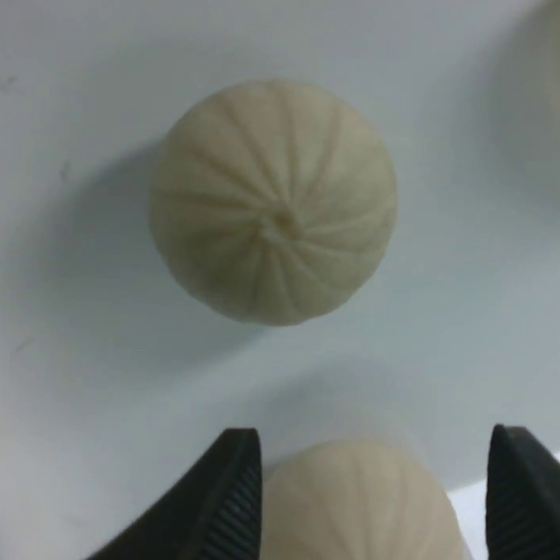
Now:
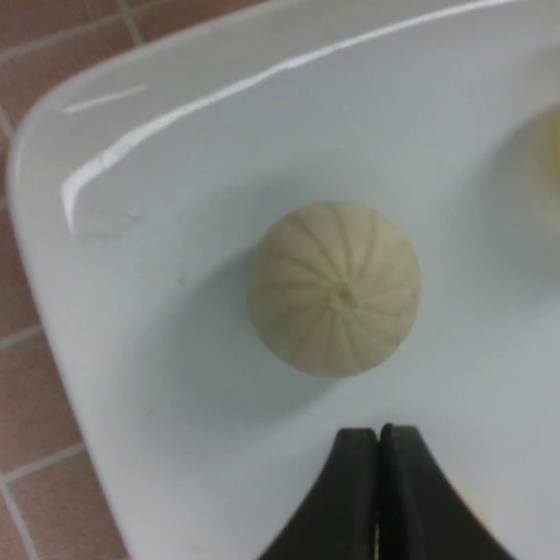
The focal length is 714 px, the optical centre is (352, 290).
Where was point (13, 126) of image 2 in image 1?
out of view
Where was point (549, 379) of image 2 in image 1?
[550, 338]
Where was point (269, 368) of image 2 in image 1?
[184, 302]
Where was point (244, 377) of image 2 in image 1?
[149, 312]
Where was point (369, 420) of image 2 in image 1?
[314, 377]
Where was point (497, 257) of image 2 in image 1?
[502, 174]
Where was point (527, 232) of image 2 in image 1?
[545, 143]
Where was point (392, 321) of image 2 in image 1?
[351, 260]
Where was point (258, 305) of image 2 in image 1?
[161, 222]
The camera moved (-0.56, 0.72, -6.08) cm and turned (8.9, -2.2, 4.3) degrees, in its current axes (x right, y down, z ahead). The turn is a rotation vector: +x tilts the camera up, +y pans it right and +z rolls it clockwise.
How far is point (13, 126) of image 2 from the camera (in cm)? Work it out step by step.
In image 1: out of view, so can't triangulate
Depth ≈ 23.0 cm
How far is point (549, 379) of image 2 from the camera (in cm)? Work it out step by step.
In image 1: (550, 338)
Lens distortion: small
Corrected for the turn = (550, 338) rotated by (-8.9, 2.2, -4.3) degrees = (592, 436)
Disparity in y = 436 - 379 = 57 px
Pixels from centre = 436 - 290 = 146 px
Depth = (focal length · move down - pixels from centre · move ahead) / disparity = (714 · 0.72 - 146 · (-6.08)) / 57 = (514.08 - (-887.68)) / 57 = 1401.76 / 57 = 24.6 cm
